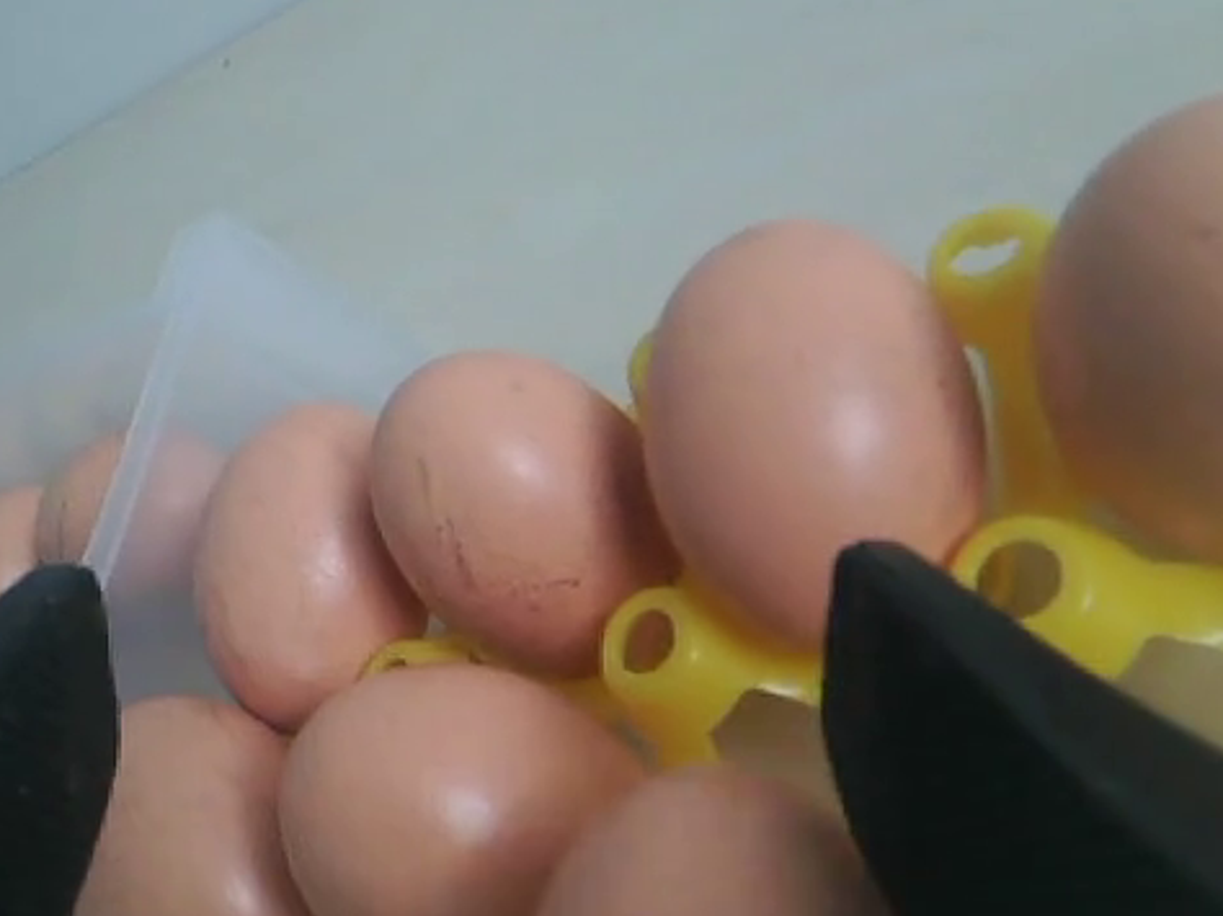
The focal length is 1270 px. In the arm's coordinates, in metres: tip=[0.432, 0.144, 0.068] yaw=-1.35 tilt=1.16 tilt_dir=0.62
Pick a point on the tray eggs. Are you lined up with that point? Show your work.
Tray eggs: at (519, 496)
Where the gripper would land if lowered straight down: (912, 862)
Offset right in the image ~ -0.022 m
Offset up in the image ~ 0.040 m
Image right, in the arm's axes = (cos(yaw), sin(yaw)) = (cos(-1.35), sin(-1.35)) = (0.219, -0.976)
Image up, in the arm's axes = (-sin(yaw), cos(yaw)) = (0.976, 0.219)
Move = offset right * image right + offset up * image up = -0.022 * (0.219, -0.976) + 0.040 * (0.976, 0.219) = (0.034, 0.030) m
Goal = tip + move = (0.432, 0.144) + (0.034, 0.030) = (0.466, 0.174) m
Length of the move = sqrt(0.034**2 + 0.030**2) = 0.045 m
Lined up (within 0.02 m)? 0.045 >= 0.02, so no
